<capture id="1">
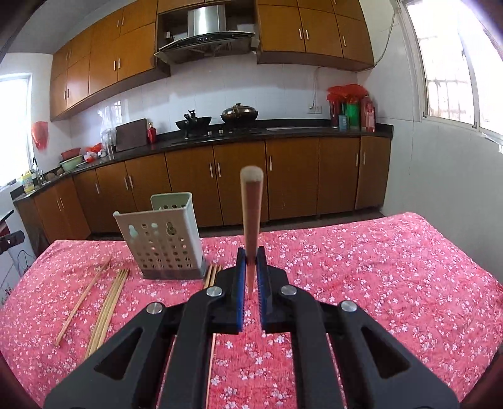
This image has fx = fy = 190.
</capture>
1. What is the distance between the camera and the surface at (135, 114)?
1.67 m
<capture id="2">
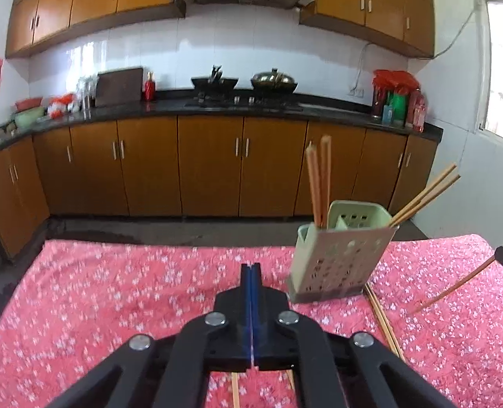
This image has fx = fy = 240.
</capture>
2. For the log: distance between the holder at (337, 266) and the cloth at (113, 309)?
0.33 m
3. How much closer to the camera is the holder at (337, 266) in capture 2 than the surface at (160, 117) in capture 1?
1.40 m
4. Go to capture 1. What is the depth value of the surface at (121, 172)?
1.35 m
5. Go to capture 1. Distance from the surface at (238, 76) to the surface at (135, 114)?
1.17 m
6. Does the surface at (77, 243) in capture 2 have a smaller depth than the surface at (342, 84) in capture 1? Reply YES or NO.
YES
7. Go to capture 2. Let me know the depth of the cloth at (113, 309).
0.29 m
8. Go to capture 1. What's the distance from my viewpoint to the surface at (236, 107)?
1.42 m
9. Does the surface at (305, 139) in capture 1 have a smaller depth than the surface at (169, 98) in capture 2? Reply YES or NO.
YES
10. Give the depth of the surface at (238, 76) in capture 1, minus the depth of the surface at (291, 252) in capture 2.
1.17 m
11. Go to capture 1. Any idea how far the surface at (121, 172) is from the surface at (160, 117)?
0.75 m
